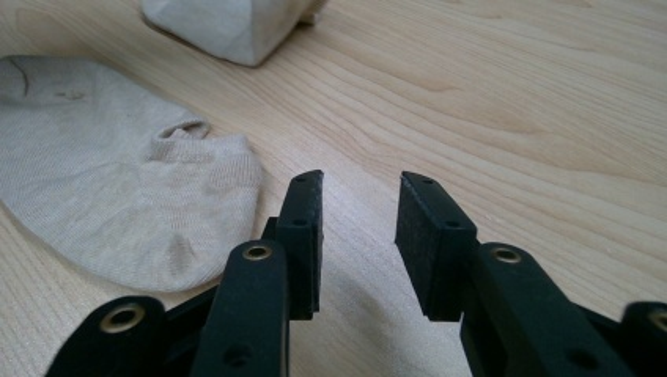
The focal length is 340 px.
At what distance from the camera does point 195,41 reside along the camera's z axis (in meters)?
0.21

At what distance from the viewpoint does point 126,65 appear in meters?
0.21

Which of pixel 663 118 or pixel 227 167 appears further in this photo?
pixel 663 118

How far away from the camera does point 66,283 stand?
12.7 centimetres

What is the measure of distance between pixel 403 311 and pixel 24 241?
0.15 m

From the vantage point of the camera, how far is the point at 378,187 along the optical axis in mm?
155

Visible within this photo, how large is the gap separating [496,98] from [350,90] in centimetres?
8.3

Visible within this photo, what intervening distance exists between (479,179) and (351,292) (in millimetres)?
81

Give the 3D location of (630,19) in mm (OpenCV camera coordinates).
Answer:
(216, -123, 247)

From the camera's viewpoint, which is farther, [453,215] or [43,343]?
[43,343]

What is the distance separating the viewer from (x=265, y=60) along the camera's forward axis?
8.30 inches

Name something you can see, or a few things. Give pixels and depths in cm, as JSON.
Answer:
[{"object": "held sock", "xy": [235, 24], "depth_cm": 19.7}, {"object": "flat sock", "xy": [118, 197], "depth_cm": 14.2}]

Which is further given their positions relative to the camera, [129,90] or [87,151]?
[129,90]

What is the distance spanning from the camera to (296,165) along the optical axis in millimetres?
162

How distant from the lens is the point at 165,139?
15.4 centimetres

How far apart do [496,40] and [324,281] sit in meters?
0.20

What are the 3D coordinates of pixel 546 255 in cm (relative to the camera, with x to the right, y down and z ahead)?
(8.6, 2.7, 13.6)

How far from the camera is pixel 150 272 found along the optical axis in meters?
0.12
